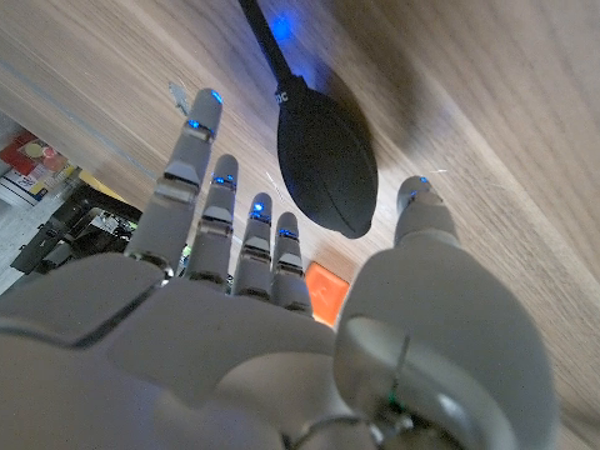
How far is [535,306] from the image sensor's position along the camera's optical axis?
0.687ft

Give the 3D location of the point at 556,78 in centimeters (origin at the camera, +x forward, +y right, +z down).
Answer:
(10.3, 9.7, -5.1)

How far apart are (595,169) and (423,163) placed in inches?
2.88

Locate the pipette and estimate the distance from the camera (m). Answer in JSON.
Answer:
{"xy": [326, 158], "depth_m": 0.145}

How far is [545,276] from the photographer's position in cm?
18.2

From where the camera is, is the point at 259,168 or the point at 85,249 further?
the point at 85,249

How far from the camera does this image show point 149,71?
0.758 feet

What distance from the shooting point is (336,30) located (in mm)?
132

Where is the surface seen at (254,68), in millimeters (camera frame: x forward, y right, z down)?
(174, -28, -89)

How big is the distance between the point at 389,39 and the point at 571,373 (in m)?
0.332

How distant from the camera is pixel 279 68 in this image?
0.463ft

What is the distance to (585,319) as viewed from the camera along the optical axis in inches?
7.59

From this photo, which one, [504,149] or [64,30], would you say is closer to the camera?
[504,149]

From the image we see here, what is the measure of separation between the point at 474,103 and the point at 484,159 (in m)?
0.031

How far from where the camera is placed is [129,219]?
0.701m

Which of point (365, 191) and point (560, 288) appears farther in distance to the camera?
point (560, 288)

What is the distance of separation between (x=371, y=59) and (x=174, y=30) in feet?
0.438

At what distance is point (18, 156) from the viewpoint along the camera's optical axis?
30.96 inches
